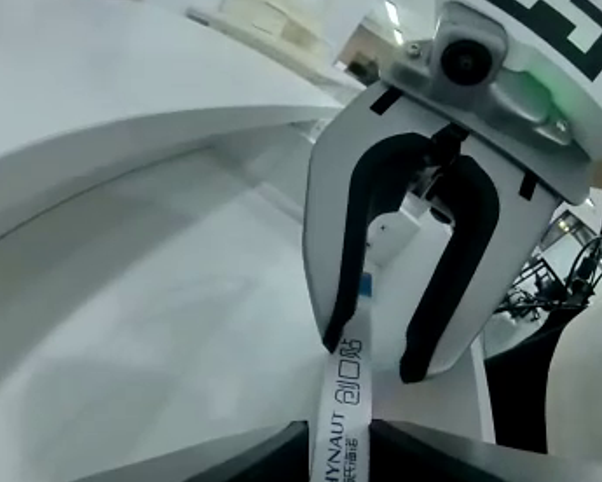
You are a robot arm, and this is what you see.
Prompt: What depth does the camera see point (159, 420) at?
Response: ~11.9 centimetres.

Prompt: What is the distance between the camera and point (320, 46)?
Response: ~122.1 centimetres.

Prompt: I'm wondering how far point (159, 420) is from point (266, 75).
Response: ~26.9 centimetres.

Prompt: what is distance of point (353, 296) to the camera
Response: ~11.1 centimetres.

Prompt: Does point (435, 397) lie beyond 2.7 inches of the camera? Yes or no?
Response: Yes.

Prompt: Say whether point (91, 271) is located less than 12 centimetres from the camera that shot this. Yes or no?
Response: No.

